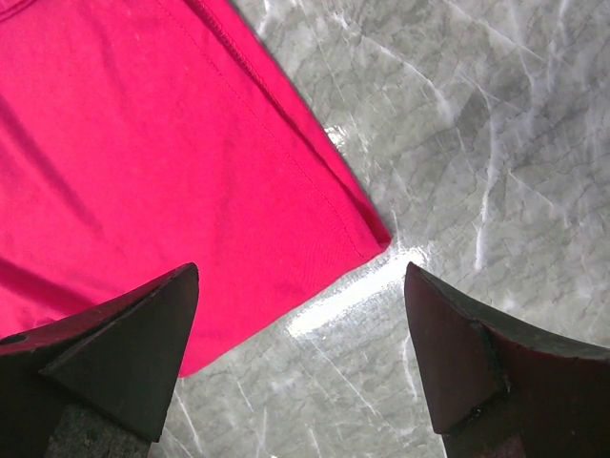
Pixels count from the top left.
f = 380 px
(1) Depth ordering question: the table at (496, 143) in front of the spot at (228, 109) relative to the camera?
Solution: Yep.
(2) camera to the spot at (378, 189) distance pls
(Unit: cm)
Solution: 21.6 cm.
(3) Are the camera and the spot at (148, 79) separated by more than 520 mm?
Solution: Nope.
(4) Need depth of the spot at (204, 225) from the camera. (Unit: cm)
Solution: 26.6 cm.
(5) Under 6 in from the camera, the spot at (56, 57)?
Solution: Nope.
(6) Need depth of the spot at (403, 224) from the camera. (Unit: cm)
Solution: 21.7 cm.
